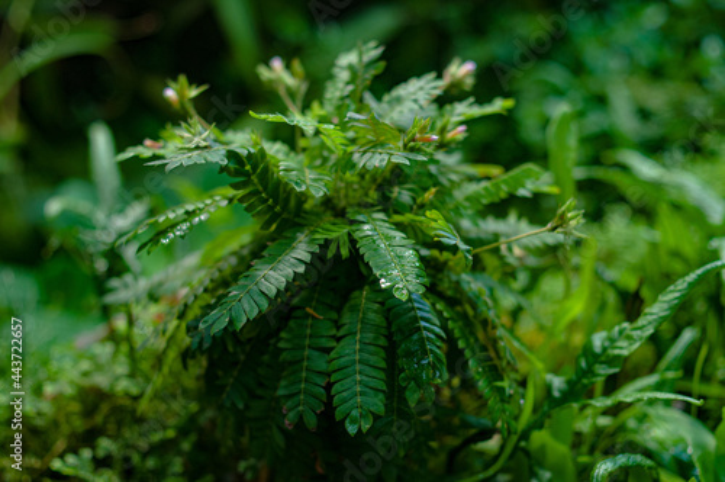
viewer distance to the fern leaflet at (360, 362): 0.266 m
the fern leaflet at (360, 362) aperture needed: 0.021 m
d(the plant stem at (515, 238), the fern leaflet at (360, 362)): 0.078 m
